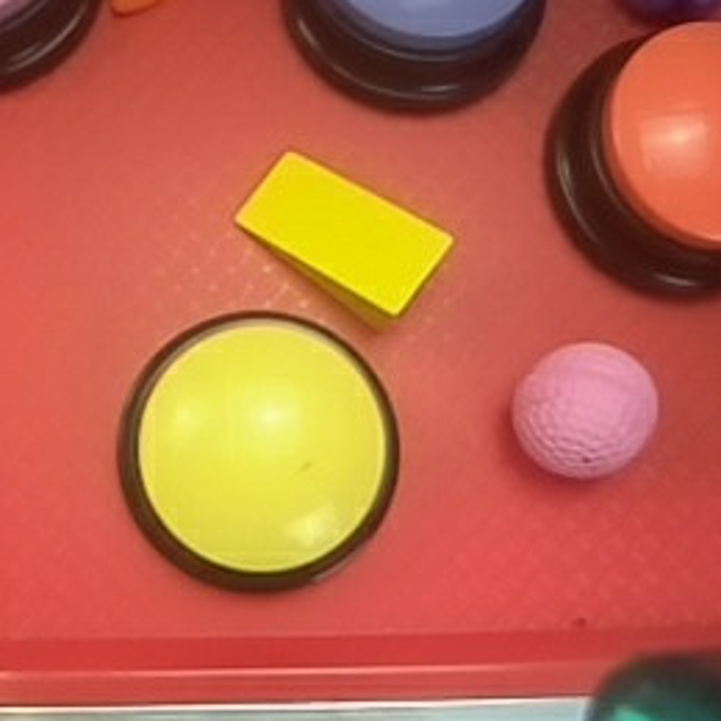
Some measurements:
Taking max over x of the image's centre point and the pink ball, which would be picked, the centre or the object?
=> the object
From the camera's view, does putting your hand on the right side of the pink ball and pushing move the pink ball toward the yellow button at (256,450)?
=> yes
